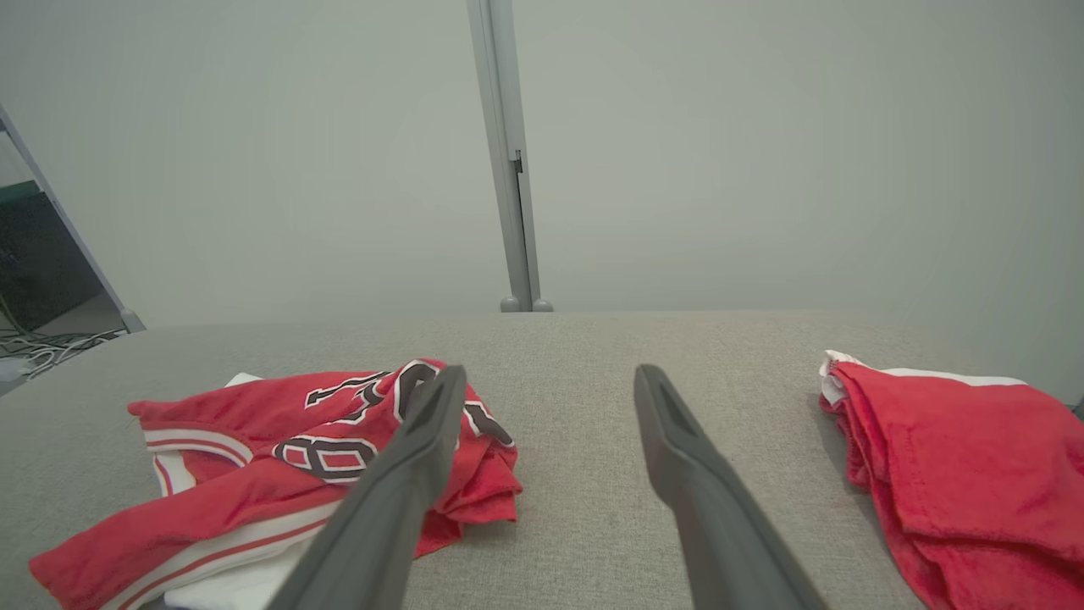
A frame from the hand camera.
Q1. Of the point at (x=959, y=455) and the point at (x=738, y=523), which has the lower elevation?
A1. the point at (x=959, y=455)

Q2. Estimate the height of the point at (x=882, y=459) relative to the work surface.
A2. 28 millimeters

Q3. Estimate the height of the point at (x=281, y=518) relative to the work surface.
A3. 39 millimeters

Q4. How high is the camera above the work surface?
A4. 213 millimeters

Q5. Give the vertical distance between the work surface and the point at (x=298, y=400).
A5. 62 millimeters

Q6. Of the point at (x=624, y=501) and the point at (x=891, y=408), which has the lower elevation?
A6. the point at (x=624, y=501)

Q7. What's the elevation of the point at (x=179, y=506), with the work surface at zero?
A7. 50 millimeters

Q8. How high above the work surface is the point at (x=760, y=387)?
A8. 0 millimeters

